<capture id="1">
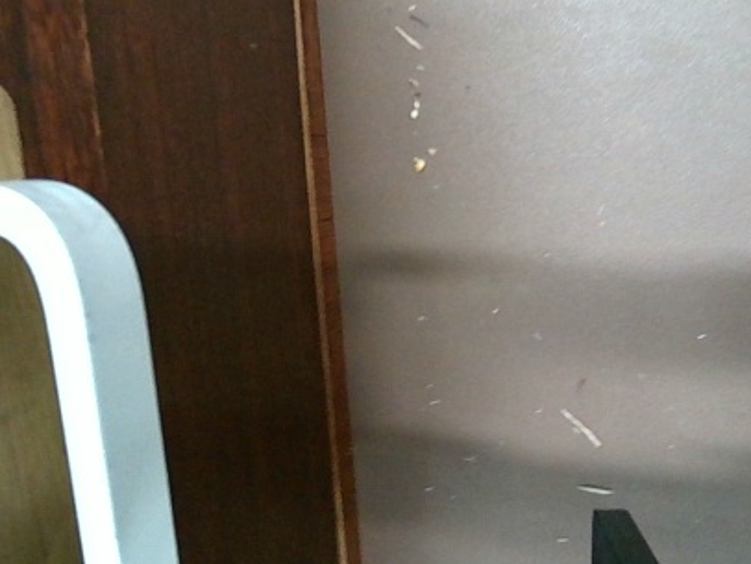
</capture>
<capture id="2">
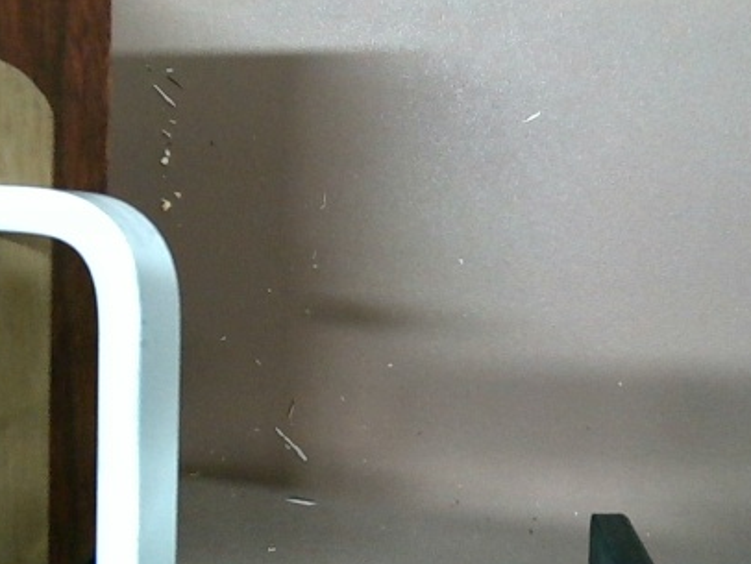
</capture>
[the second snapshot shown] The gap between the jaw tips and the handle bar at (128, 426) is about 74 millimeters.
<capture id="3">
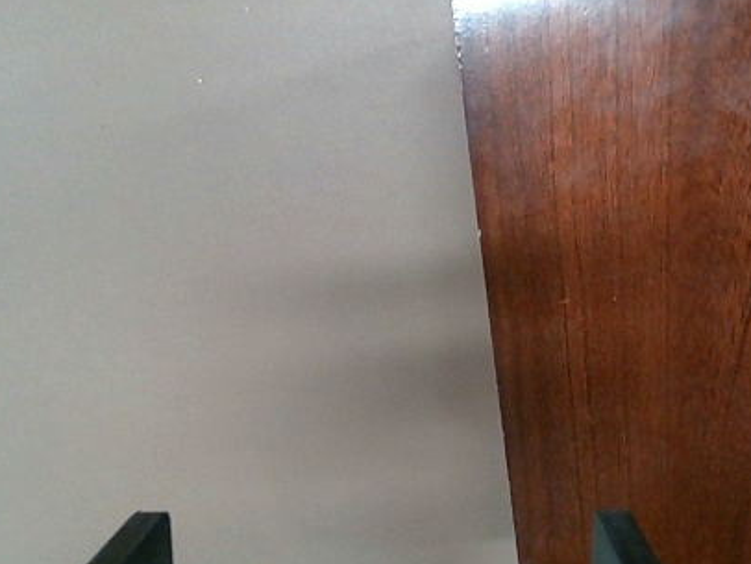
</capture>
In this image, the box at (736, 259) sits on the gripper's right.
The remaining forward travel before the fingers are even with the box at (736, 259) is 178 millimeters.
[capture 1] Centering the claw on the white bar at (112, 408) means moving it 41 millimeters left and 44 millimeters up.
